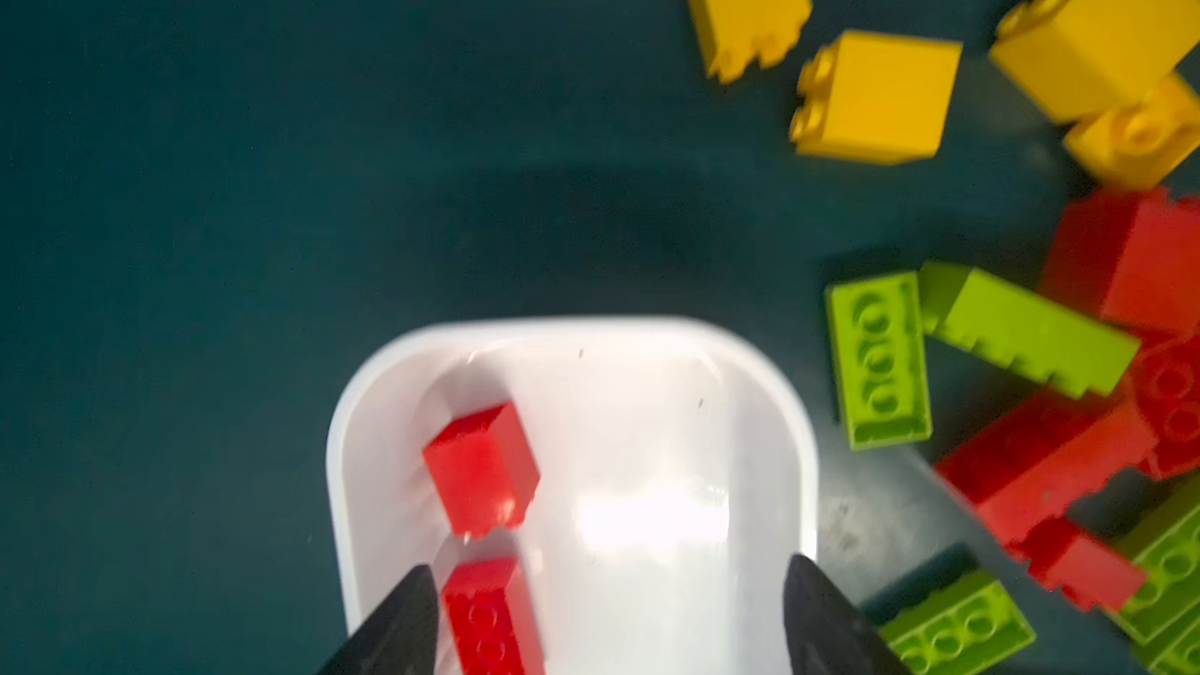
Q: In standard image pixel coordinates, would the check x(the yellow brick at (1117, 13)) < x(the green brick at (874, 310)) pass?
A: no
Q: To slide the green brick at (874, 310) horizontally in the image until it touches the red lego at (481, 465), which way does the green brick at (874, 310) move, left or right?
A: left
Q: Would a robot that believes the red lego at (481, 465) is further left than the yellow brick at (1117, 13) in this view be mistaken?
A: no
